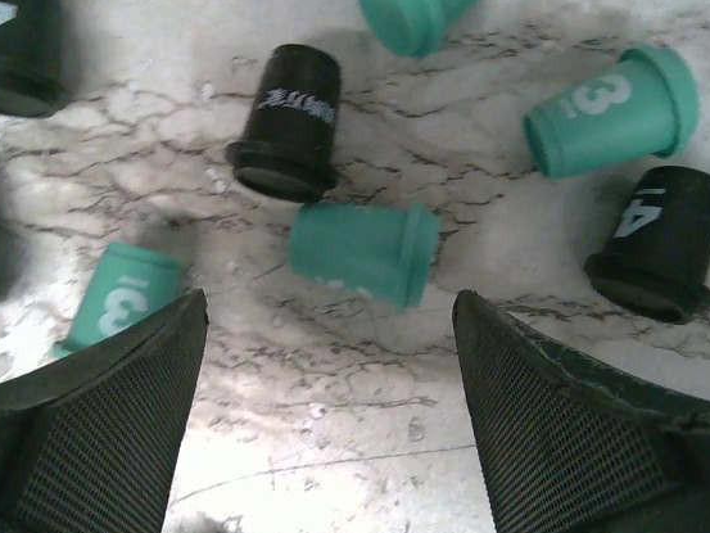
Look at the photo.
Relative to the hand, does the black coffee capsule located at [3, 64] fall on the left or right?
I'm going with left.
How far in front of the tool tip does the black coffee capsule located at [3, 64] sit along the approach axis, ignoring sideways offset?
5.4 cm forward.
